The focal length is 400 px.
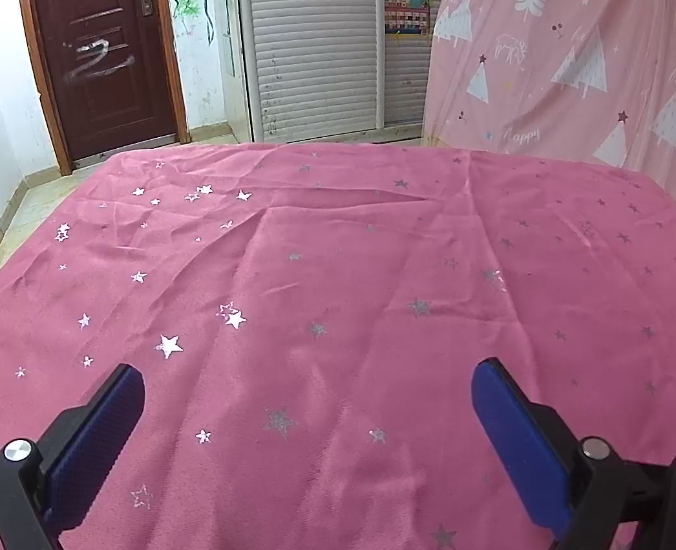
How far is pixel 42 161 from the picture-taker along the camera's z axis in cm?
196.8

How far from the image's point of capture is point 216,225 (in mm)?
247

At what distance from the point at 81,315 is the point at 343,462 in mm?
155

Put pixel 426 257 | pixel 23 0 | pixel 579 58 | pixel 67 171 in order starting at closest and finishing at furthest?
pixel 426 257, pixel 579 58, pixel 23 0, pixel 67 171

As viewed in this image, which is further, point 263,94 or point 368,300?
point 263,94

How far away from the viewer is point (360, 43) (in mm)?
1834

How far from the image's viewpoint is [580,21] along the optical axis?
88.9 cm

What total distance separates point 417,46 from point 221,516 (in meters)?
2.40

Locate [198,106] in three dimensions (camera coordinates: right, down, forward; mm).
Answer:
(-877, -1072, 2254)

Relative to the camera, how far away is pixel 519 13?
106.7cm

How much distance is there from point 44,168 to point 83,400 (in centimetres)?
269.2

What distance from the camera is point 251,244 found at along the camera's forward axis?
232mm

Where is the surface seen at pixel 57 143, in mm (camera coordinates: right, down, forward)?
(-1753, -817, 1940)

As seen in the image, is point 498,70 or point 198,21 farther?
point 198,21

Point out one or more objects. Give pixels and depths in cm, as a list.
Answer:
- brown door (95, 8): 161.1 cm
- louvred wardrobe (309, 28): 168.6 cm

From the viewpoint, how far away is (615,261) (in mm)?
223

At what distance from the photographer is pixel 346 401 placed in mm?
153

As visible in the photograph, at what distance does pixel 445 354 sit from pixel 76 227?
26.2cm
